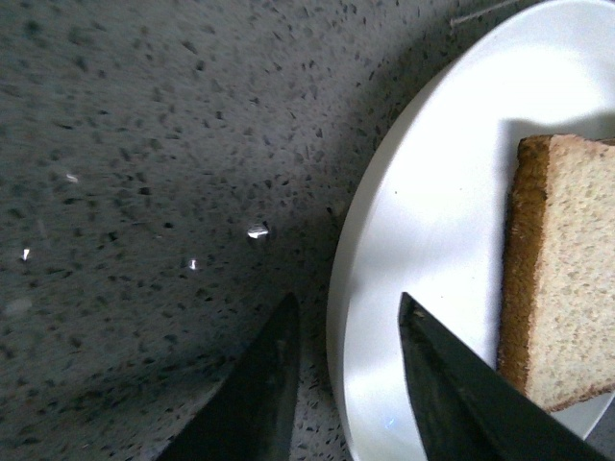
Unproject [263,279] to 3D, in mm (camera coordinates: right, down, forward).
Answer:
(-12, 12, 105)

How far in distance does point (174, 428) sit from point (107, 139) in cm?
7.4

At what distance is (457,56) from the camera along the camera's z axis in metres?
0.125

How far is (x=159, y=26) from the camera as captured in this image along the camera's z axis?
0.082m

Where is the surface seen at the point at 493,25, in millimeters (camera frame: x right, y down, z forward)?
(63, -72, 129)

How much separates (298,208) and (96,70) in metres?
0.057

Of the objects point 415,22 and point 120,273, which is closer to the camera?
point 120,273

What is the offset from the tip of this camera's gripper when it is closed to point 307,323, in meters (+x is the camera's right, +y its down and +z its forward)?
(-0.009, 0.005, 0.013)

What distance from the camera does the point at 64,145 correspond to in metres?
0.077

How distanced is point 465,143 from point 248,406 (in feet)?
0.347

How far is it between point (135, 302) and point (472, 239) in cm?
11.0

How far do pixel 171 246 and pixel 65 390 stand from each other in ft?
0.129

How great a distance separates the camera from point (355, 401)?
12.3 centimetres

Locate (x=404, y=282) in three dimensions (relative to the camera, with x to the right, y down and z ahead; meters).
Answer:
(0.031, 0.015, 0.124)

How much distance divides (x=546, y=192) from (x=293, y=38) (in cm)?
9.6

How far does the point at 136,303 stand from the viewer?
9.0 cm

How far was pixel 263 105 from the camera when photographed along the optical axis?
9.7cm

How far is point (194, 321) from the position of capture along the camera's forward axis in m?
0.098

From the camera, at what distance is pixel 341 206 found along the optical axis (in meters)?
0.114

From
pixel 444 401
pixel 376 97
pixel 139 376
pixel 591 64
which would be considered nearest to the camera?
pixel 444 401

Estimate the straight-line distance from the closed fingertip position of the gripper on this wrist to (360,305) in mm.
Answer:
17

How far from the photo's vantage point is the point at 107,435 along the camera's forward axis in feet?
0.299

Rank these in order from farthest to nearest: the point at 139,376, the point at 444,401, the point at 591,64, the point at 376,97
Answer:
the point at 591,64 > the point at 376,97 > the point at 139,376 > the point at 444,401

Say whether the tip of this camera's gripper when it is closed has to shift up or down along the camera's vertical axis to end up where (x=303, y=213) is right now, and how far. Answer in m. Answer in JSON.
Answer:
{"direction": "up", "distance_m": 0.028}

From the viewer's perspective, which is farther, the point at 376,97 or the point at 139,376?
the point at 376,97

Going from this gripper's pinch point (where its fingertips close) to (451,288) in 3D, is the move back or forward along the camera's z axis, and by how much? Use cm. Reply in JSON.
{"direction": "forward", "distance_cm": 3.4}

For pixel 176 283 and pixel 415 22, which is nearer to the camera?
pixel 176 283
